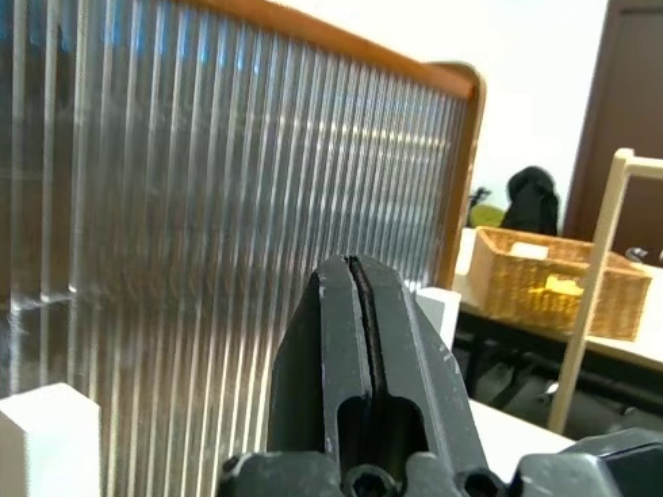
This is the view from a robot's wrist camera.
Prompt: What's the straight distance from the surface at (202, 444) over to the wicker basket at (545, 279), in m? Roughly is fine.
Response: roughly 0.85 m

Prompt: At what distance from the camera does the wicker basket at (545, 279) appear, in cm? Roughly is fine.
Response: roughly 96 cm

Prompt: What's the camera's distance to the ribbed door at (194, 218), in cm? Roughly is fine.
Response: roughly 21 cm

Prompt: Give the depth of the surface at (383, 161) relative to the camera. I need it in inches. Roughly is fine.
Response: roughly 12 in

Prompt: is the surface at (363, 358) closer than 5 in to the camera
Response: yes

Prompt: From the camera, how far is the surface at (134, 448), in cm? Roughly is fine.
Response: roughly 21 cm

